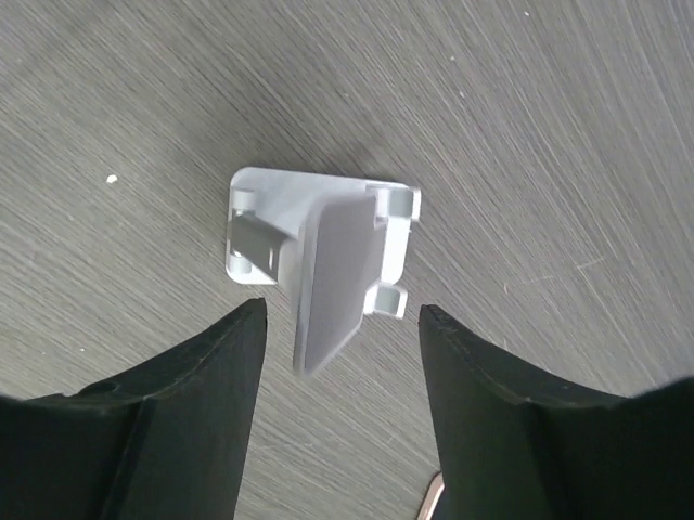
[request] how much distance between gripper fingers and the white folding stand @ (326, 237)
[reply] 2.7 cm
[request] what's the side-to-side gap from the fingers to the phone @ (435, 493)
[reply] 7.3 cm to the right
[request] How far does the phone @ (435, 493) lie from the point of view of this shot?
[reply] 34.3 cm
